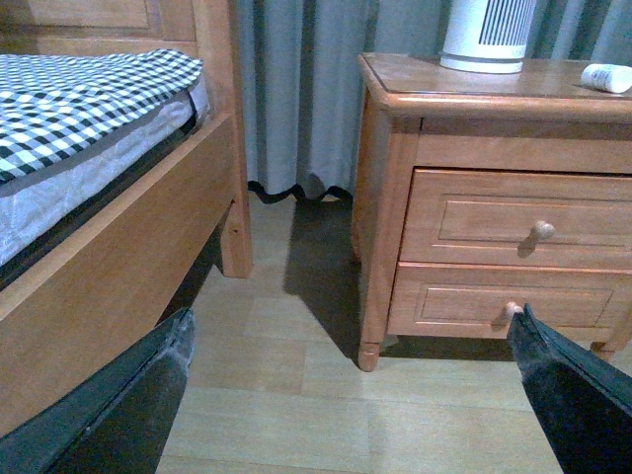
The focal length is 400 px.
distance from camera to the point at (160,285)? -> Close to 45.1 centimetres.
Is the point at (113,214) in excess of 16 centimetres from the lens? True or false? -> True.
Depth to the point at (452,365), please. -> Looks like 70.2 centimetres.
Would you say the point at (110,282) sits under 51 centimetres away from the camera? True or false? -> True.
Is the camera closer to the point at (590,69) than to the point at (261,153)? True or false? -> True.
